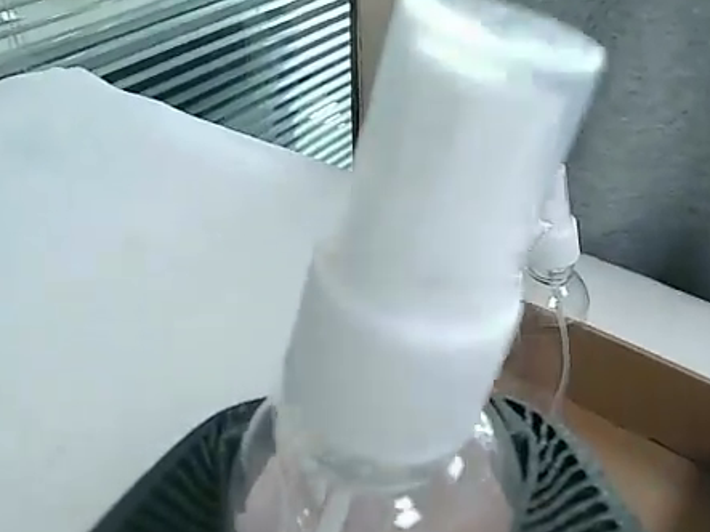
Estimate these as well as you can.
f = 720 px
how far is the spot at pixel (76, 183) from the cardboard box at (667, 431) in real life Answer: 17.3 inches
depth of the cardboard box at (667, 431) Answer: 13.9 inches
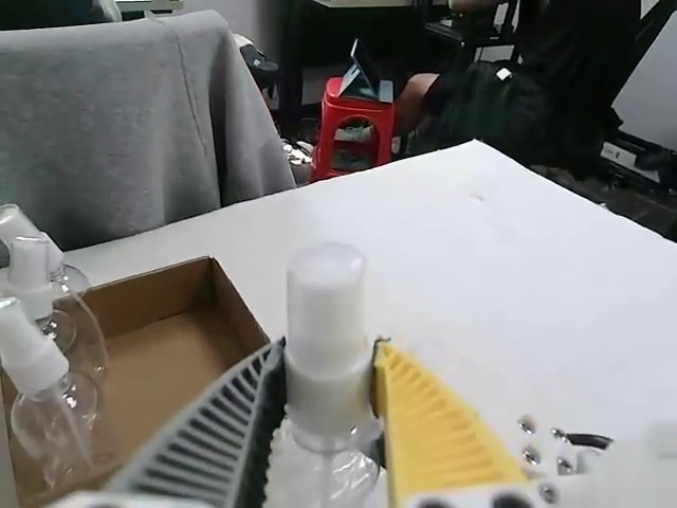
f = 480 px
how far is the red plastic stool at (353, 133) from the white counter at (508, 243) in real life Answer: 52.2 inches
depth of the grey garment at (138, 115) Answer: 17.9 inches
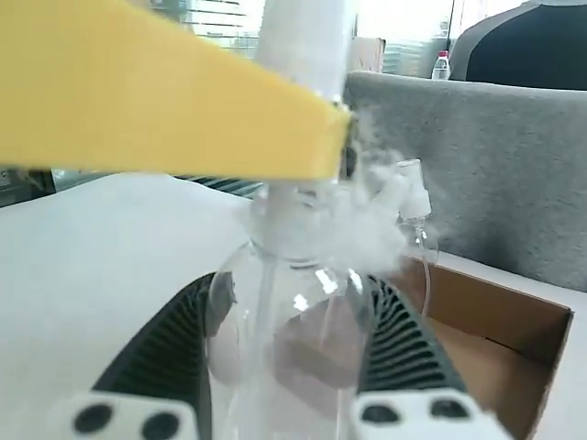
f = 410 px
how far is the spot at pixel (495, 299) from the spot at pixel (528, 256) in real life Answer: 5.5 inches
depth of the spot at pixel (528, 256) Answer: 17.1 inches
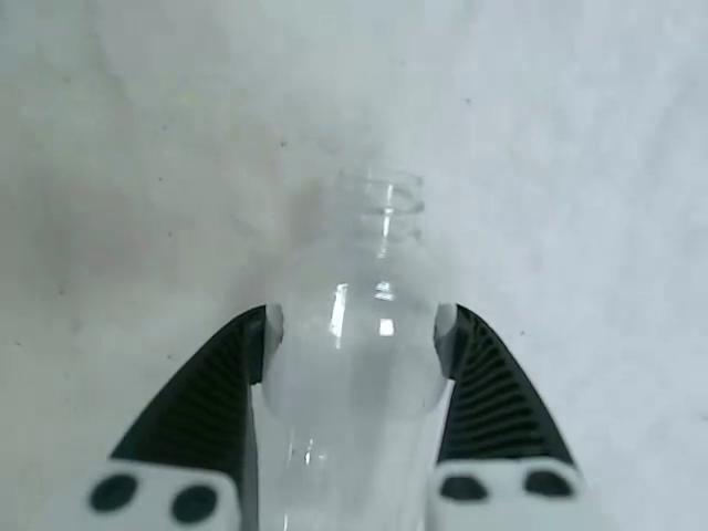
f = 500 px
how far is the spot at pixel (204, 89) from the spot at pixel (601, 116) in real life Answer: 3.9 inches
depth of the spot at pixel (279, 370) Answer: 5.6 inches
